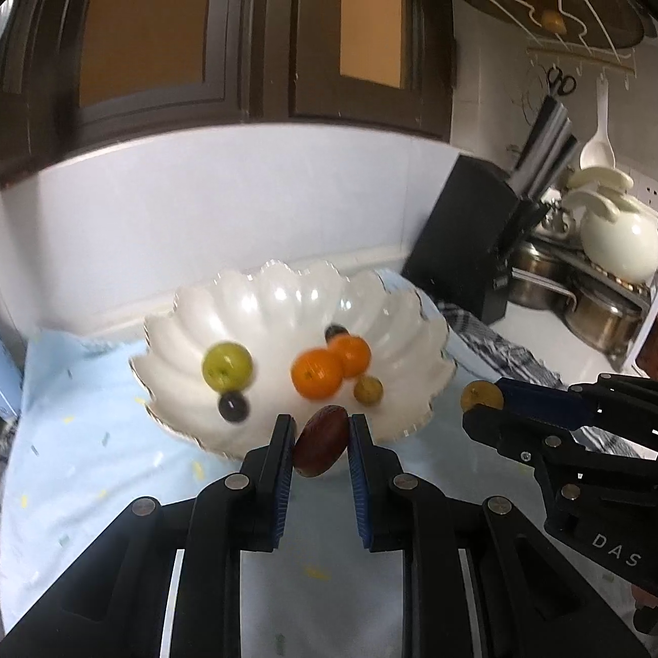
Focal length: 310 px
- By the rule that equal-sized things look smaller with distance, which of two equal-sized objects at these positions would seem smallest, the green fruit near (227, 366) or the dark red oblong fruit near (322, 442)?
= the green fruit
- If this photo were converted to a disparity image with closer points shown lighter, which would be darker, the green fruit near (227, 366) or the dark red oblong fruit near (322, 442)?
= the green fruit
